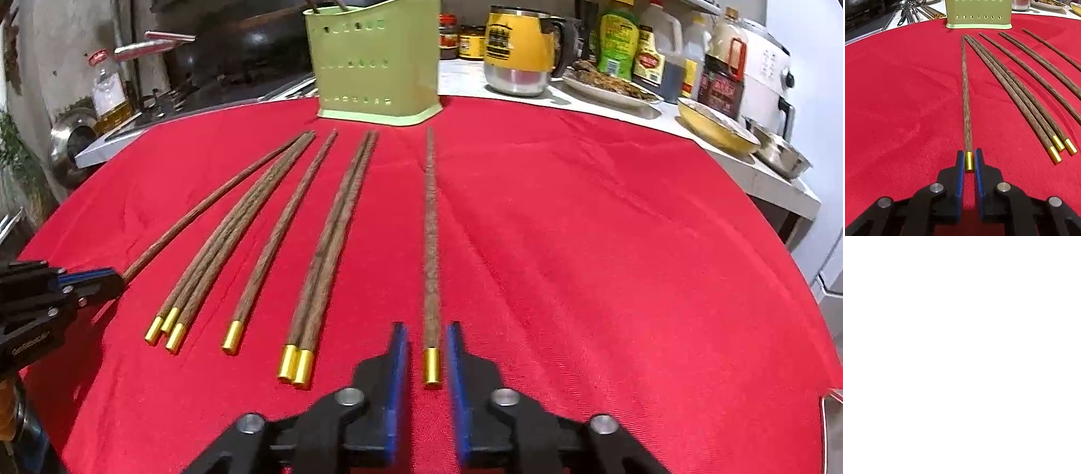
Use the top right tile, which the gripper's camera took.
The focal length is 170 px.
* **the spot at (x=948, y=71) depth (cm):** 21
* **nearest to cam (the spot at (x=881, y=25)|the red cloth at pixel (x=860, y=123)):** red cloth at pixel (x=860, y=123)
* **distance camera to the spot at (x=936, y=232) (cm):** 10
